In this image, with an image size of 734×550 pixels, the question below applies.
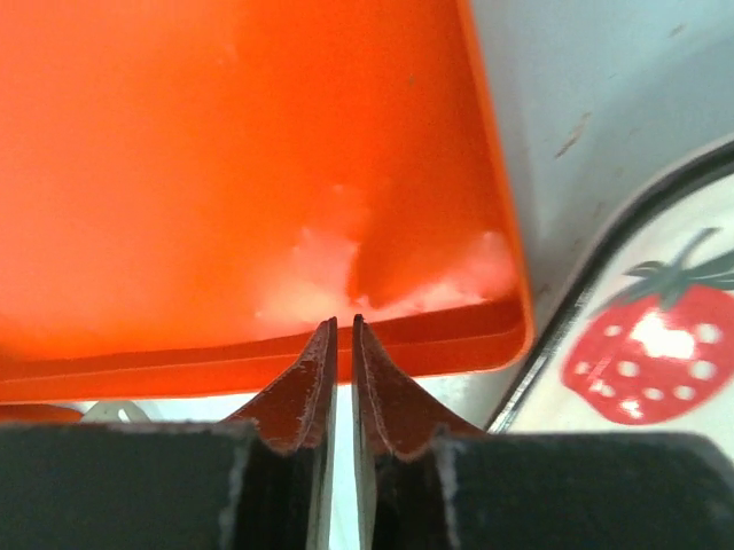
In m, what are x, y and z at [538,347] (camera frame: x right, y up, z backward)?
(0.044, -0.019, -0.130)

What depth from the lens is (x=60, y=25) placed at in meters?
0.13

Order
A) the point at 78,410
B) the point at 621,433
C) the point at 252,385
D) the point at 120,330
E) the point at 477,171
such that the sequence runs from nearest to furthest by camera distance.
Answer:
the point at 621,433
the point at 477,171
the point at 252,385
the point at 120,330
the point at 78,410

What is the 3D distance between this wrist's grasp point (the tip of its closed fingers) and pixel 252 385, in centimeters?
5.0

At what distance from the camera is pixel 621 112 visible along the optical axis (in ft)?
0.36

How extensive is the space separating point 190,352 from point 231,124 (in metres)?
0.10

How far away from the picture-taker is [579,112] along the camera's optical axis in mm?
111

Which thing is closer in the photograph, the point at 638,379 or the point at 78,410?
the point at 638,379

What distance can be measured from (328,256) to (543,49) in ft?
0.26

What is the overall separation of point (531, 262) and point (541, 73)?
48 mm

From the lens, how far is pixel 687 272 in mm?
119

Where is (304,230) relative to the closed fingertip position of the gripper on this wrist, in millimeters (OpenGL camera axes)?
(-12, 30, 3)

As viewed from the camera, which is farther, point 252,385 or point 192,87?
point 252,385

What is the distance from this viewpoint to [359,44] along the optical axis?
0.11 meters

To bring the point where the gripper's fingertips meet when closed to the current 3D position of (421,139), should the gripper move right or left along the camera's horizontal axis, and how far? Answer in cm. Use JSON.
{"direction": "right", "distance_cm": 2.0}

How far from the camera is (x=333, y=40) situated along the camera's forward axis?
0.12 m

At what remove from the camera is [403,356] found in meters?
0.15

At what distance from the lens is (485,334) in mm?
147

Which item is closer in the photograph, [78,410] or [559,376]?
[559,376]

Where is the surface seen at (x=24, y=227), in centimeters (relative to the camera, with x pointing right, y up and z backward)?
(-13.0, 1.8, -18.1)

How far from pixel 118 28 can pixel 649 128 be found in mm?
134

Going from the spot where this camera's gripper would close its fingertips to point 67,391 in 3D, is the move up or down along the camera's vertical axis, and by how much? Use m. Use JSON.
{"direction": "down", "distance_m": 0.036}

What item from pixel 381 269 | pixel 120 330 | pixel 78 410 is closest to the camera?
pixel 381 269

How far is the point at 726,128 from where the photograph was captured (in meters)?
0.10

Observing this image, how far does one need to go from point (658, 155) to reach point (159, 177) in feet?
0.44

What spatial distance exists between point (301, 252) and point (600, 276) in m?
0.08

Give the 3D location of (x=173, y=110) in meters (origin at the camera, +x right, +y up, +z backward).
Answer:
(-0.055, 0.046, -0.137)
